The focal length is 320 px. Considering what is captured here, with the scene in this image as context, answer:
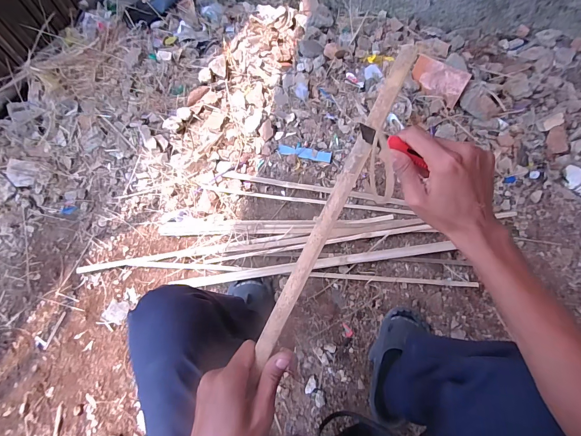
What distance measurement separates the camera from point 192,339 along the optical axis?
1.404 feet

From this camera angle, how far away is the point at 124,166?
1145 millimetres

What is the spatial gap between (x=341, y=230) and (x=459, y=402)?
0.60 meters

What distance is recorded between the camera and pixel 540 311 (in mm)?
319

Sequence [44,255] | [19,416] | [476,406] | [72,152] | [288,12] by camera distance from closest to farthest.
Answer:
[476,406] < [19,416] < [44,255] < [72,152] < [288,12]

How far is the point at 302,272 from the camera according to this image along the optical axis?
0.34m

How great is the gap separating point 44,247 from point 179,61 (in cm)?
87.4

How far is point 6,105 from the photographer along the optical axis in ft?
4.00

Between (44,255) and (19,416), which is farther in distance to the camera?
(44,255)

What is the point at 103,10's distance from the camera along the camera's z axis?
143.3 centimetres

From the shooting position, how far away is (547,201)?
103.4 centimetres

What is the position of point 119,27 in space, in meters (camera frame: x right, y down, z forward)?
(-0.721, -0.801, 1.331)

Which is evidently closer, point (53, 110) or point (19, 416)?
point (19, 416)

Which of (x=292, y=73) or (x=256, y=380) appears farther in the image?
(x=292, y=73)

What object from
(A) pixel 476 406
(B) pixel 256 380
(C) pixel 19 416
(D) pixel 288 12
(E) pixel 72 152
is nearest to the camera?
(B) pixel 256 380

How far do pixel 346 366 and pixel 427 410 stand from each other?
13.17 inches

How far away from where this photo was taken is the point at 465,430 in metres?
0.43

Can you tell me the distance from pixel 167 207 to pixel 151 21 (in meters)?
0.90

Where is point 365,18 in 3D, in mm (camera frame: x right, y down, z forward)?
(311, -827, 1310)

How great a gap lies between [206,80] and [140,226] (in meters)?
0.63

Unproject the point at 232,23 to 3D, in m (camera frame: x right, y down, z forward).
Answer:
(-0.258, -0.859, 1.394)

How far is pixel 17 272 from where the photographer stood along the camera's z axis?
1.01 meters

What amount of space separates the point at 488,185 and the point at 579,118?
1.17 m
